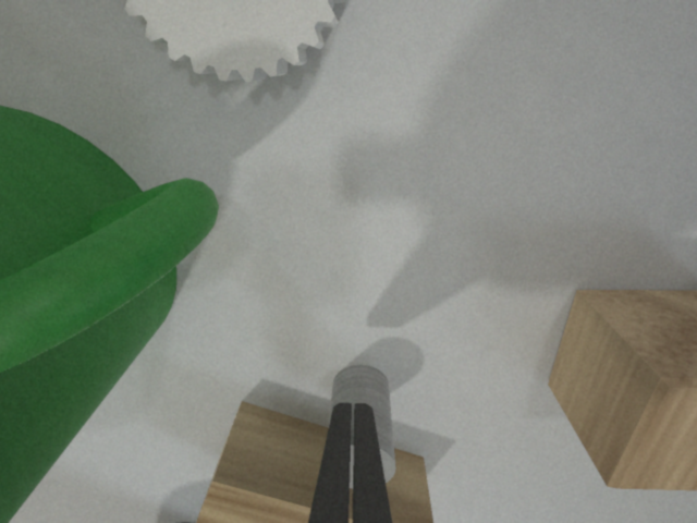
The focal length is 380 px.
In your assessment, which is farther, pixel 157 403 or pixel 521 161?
pixel 157 403

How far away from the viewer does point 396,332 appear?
0.412ft

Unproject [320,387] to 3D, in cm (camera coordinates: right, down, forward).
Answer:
(-1.0, 4.6, 13.8)

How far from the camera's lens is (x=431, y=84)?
9.1cm

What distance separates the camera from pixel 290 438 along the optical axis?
13.8 centimetres

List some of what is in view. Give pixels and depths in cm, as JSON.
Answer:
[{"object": "cube", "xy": [680, 390], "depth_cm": 8.2}, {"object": "block", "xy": [288, 471], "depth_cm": 12.7}, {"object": "cylinder", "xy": [377, 396], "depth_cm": 12.2}]

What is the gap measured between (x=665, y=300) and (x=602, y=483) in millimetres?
97

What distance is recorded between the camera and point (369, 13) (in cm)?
8.4

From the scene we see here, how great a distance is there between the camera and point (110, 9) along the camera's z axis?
8.6 cm

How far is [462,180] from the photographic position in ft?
0.332

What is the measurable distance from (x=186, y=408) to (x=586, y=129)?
0.526 feet

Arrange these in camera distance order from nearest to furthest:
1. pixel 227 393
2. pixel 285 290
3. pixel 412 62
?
1. pixel 412 62
2. pixel 285 290
3. pixel 227 393

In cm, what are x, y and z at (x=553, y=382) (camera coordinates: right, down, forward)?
(6.9, 4.1, 12.8)

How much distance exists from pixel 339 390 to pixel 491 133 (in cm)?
9.0

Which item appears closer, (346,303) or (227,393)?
(346,303)

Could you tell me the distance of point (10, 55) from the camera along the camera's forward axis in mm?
91

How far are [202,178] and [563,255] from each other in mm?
106

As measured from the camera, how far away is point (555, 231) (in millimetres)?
107
